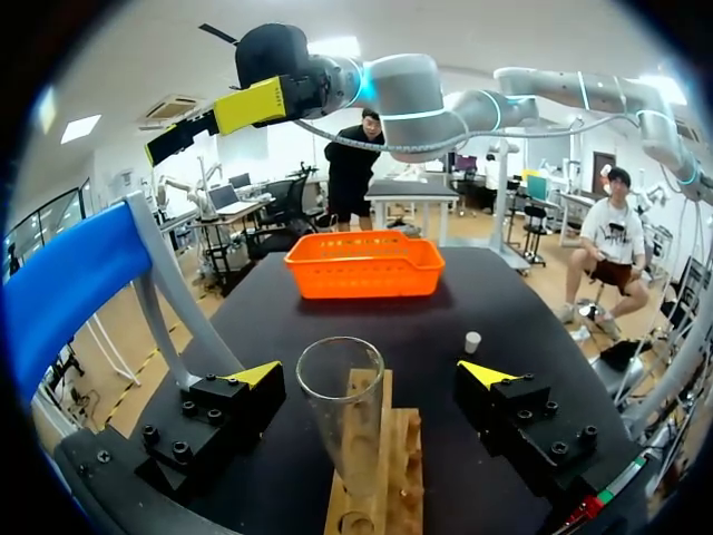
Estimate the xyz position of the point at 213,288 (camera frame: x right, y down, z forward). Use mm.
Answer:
(-1630, 101, 2119)

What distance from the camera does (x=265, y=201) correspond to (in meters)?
2.011

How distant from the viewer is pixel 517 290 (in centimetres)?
44.2

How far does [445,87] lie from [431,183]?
2.840 meters

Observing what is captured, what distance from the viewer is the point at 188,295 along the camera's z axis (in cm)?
17.2

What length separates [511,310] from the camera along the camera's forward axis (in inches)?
15.12

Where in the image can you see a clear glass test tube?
(343, 414)

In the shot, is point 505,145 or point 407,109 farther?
point 505,145

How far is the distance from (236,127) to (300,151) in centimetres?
545.6

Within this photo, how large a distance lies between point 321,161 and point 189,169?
3213mm

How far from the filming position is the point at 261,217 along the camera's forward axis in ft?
9.399

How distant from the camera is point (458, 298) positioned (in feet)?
1.424

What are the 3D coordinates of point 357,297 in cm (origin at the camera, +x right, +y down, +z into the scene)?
(-2.0, 3.6, 45.4)

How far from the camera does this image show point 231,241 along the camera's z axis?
2.396 meters

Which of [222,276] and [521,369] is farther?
[222,276]

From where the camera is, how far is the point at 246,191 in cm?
449.8

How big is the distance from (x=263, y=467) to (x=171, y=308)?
2.528 meters

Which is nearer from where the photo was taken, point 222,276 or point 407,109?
point 407,109
